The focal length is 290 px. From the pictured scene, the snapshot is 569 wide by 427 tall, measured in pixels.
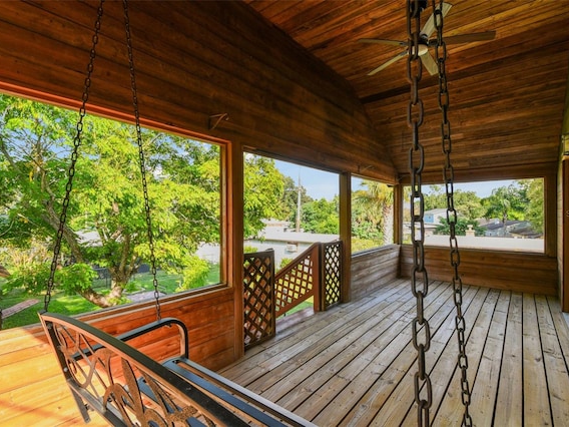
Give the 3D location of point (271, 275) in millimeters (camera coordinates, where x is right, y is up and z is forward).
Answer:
(-147, -720, 3328)

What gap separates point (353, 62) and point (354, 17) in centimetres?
90

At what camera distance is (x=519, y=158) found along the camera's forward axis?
5202mm

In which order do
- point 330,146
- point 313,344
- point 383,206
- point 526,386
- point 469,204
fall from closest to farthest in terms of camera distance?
point 526,386
point 313,344
point 330,146
point 469,204
point 383,206

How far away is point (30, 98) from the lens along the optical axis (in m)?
1.75

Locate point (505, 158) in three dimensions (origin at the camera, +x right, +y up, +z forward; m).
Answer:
(4.06, 1.00, 5.29)

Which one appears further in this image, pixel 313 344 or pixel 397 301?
pixel 397 301

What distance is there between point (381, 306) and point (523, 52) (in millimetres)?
3918

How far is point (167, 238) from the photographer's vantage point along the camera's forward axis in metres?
3.15

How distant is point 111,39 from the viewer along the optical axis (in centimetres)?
202

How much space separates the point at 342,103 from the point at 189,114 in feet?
9.24

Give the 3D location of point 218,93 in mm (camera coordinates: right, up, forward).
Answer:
(-617, 1124, 2676)

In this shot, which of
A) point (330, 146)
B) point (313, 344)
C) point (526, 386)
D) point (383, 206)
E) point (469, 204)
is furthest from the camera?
point (383, 206)

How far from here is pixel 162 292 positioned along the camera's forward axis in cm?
263

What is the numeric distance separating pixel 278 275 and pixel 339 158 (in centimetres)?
196

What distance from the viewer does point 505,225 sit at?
555cm

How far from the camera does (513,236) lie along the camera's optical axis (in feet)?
18.0

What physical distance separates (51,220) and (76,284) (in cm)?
59

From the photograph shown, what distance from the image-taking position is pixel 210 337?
2.60 metres

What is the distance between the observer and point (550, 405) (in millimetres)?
2136

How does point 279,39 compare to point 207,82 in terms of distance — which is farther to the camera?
point 279,39

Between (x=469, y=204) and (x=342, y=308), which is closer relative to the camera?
(x=342, y=308)

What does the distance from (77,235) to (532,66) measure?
5.68 meters
